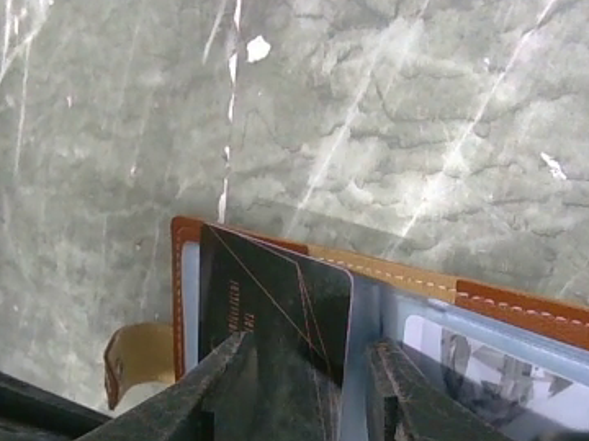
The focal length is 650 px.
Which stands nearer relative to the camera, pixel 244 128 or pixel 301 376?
pixel 301 376

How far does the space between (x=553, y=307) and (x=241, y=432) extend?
0.073 meters

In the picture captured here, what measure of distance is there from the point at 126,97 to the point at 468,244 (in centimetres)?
13.4

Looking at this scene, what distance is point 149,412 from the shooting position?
98 millimetres

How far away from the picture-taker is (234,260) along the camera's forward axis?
0.168 meters

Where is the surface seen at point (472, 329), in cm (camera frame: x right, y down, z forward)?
(3.6, 2.2, 12.6)

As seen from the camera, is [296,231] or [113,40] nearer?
[296,231]

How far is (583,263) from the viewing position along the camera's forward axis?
11.7cm

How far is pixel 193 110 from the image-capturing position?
195mm

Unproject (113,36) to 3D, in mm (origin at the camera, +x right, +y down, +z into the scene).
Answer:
(-59, -60, 221)

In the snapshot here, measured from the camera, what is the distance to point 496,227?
129mm

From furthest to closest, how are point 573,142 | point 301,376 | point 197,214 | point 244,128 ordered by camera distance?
point 197,214 > point 244,128 > point 301,376 > point 573,142

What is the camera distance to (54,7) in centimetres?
24.6

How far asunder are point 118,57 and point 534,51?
14.6 centimetres

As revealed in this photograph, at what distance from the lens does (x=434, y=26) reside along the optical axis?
13.5 centimetres

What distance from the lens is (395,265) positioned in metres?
0.148

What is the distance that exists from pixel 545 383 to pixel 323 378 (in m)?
0.053

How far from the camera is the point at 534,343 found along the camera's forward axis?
0.118 metres

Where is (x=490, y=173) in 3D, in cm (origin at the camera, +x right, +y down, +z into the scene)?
(4.0, -0.9, 12.9)

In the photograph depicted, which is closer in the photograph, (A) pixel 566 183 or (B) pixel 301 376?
(A) pixel 566 183

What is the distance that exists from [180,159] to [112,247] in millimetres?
58

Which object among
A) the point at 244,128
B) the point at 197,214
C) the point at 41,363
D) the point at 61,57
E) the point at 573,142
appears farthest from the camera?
the point at 41,363
